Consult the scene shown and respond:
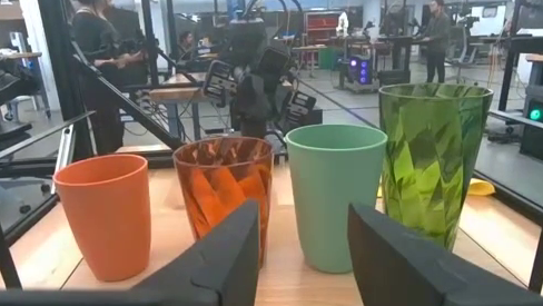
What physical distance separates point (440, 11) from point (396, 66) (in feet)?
2.389

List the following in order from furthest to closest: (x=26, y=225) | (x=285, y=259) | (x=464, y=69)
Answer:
(x=464, y=69)
(x=26, y=225)
(x=285, y=259)

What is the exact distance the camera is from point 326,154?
286 millimetres

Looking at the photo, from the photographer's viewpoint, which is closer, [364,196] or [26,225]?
[364,196]

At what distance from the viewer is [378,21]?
4221mm

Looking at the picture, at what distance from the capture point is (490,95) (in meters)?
0.302

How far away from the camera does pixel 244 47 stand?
59.3 centimetres

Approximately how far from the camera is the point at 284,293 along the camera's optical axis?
0.962 feet

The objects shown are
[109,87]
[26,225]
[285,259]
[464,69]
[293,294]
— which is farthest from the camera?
[464,69]

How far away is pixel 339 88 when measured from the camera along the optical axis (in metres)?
4.408

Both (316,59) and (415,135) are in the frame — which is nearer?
(415,135)

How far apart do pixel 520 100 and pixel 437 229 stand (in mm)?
3904

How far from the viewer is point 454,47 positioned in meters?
4.163

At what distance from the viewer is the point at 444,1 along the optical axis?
4.092 m

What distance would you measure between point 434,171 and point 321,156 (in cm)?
10.5

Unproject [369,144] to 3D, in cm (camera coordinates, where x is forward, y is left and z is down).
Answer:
(32.8, -8.9, -0.8)

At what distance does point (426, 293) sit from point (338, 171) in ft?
0.746

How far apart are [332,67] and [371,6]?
2.605 ft

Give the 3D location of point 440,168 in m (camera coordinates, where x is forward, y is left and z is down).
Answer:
(0.311, -0.144, 0.014)

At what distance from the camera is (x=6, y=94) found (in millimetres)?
789

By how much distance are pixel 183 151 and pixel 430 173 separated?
220 mm

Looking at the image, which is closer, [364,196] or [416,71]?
[364,196]

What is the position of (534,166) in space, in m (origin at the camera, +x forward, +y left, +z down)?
(2.967, -2.156, 0.111)
